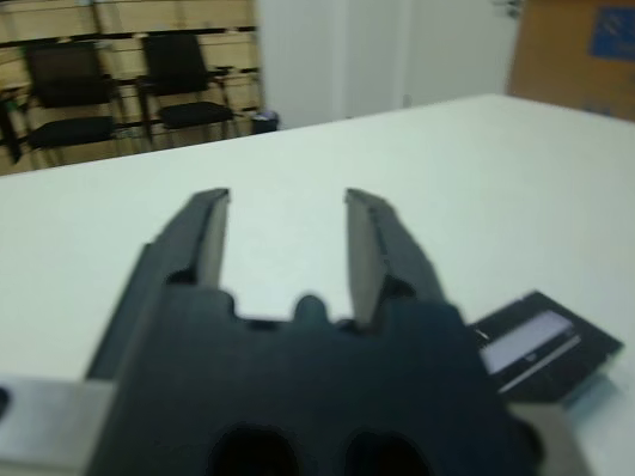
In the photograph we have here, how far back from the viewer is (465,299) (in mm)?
279

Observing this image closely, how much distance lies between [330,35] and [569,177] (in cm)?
222.4

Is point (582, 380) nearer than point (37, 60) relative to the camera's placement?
Yes

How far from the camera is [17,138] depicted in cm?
163.2

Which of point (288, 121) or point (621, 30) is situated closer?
point (621, 30)

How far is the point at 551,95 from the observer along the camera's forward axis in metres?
0.851

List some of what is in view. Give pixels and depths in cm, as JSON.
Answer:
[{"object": "lid", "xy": [532, 340], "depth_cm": 22.0}, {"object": "cardboard carton", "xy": [603, 35], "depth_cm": 73.4}]

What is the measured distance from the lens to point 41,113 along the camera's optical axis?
6.124 feet

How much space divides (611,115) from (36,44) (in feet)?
8.151

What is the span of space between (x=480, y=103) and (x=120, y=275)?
0.882 m

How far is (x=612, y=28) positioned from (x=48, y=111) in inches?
96.34

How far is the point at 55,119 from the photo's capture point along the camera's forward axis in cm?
191.4

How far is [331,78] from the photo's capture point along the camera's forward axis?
2.435 metres

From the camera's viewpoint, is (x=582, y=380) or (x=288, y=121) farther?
(x=288, y=121)

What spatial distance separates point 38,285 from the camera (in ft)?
0.937

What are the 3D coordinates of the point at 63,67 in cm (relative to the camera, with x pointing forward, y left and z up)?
(179.3, 139.1, 93.9)

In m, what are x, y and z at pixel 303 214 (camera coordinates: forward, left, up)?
(0.398, 0.016, 0.026)

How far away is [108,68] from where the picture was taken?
6.706 ft
